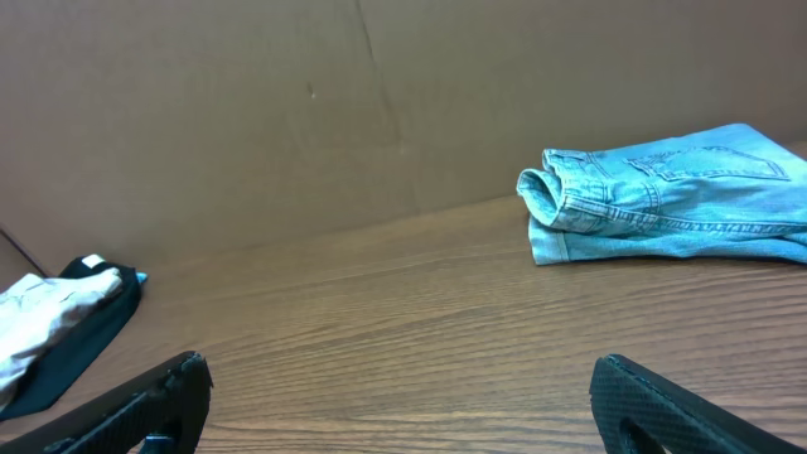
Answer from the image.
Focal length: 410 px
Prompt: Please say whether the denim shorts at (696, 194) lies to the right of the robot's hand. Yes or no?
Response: yes

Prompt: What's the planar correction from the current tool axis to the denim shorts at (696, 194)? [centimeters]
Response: 27.9 right, then 6.2 down

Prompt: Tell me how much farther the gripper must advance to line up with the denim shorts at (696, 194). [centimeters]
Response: 29.1

